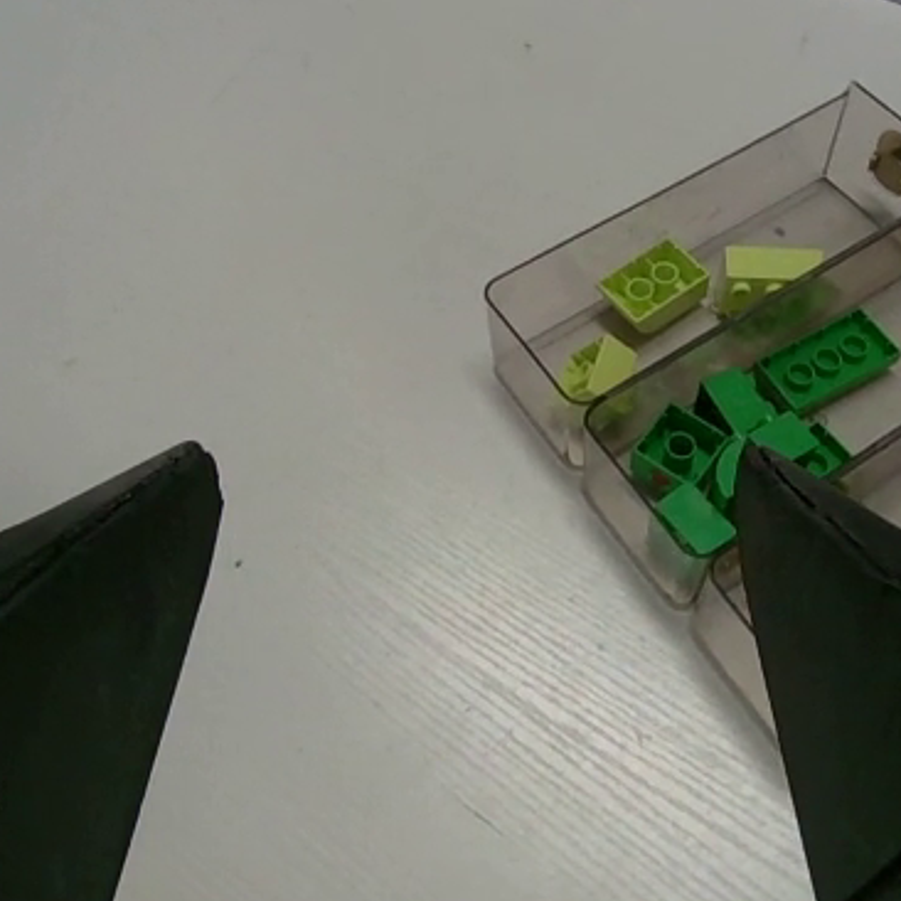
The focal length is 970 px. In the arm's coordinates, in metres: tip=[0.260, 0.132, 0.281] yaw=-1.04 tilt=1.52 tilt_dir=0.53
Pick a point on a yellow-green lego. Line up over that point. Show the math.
Yellow-green lego: at (665, 284)
Where the gripper would land: (522, 817)
Error right in the image ≈ 0.071 m
Error up in the image ≈ 0.235 m
Image right, in the arm's axes = (cos(yaw), sin(yaw)) = (cos(-1.04), sin(-1.04)) = (0.506, -0.862)
Image up, in the arm's axes = (-sin(yaw), cos(yaw)) = (0.862, 0.506)
Move = error right × image right + error up × image up = 0.071 × (0.506, -0.862) + 0.235 × (0.862, 0.506) = (0.238, 0.058) m
New position = tip + move = (0.260, 0.132) + (0.238, 0.058) = (0.498, 0.190) m
Distance to move = √(0.238² + 0.058²) = 0.245 m
Lined up already (within 0.02 m)? 0.245 ≥ 0.02, so no
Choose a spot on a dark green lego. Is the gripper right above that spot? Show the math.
Dark green lego: at (840, 358)
Where the gripper would land: (522, 817)
Error right in the image ≈ 0.152 m
Error up in the image ≈ 0.197 m
Image right, in the arm's axes = (cos(yaw), sin(yaw)) = (cos(-1.04), sin(-1.04)) = (0.506, -0.862)
Image up, in the arm's axes = (-sin(yaw), cos(yaw)) = (0.862, 0.506)
Move = error right × image right + error up × image up = 0.152 × (0.506, -0.862) + 0.197 × (0.862, 0.506) = (0.247, -0.031) m
New position = tip + move = (0.260, 0.132) + (0.247, -0.031) = (0.507, 0.101) m
Distance to move = √(0.247² + (-0.031)²) = 0.249 m
Lined up (within 0.02 m)? 0.249 ≥ 0.02, so no
